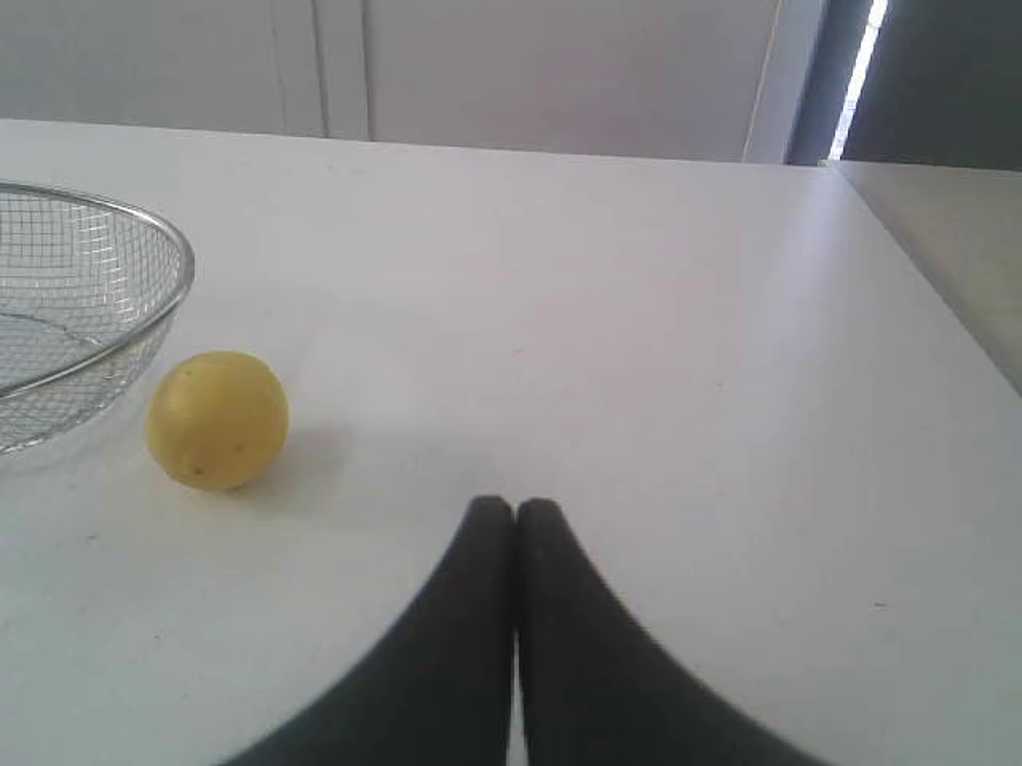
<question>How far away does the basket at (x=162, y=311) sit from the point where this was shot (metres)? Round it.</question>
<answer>Around 0.38 metres.</answer>
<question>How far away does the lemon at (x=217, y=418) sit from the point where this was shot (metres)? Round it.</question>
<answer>Around 0.32 metres.</answer>
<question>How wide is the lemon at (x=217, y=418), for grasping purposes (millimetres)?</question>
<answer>Best guess: 58 millimetres.</answer>
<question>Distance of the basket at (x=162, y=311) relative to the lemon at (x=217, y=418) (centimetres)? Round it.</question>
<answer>I get 9 centimetres.</answer>
